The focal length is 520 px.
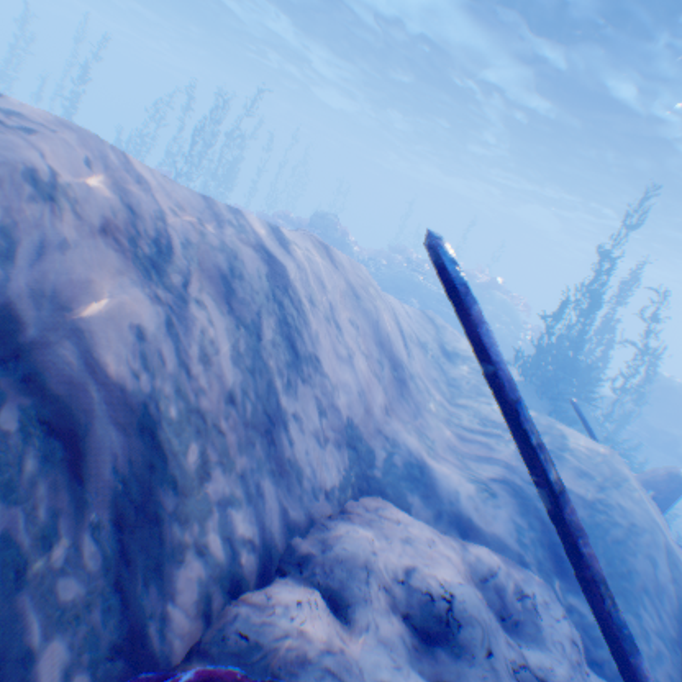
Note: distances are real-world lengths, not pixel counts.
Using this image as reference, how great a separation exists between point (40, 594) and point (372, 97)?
128ft

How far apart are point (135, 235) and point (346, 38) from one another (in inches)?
1090

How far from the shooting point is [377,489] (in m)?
6.40

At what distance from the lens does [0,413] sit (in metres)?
2.92

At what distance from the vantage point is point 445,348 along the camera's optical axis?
11.8 metres

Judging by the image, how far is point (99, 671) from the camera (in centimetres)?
329

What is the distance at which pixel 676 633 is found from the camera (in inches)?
295

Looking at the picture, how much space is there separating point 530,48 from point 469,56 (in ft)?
12.6

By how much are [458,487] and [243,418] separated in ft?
11.3

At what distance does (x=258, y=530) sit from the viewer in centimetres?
475

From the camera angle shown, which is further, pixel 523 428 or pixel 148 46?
pixel 148 46

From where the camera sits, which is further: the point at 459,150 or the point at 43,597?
the point at 459,150

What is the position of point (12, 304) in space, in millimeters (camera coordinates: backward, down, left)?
(-3161, -239, 2005)

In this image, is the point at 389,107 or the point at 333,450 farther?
the point at 389,107

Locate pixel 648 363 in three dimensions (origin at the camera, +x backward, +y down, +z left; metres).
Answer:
(-19.29, 0.67, -11.03)

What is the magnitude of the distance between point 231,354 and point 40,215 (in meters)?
2.04

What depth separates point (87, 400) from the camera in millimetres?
3405

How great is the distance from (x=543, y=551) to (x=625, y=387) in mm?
13300

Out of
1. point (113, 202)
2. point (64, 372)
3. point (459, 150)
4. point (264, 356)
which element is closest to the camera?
point (64, 372)

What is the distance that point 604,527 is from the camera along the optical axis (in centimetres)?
774

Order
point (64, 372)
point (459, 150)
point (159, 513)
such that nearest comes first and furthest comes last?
point (64, 372), point (159, 513), point (459, 150)

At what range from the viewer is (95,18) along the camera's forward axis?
5927 centimetres

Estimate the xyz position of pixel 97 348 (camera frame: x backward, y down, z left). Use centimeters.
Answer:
(-355, 3, 165)
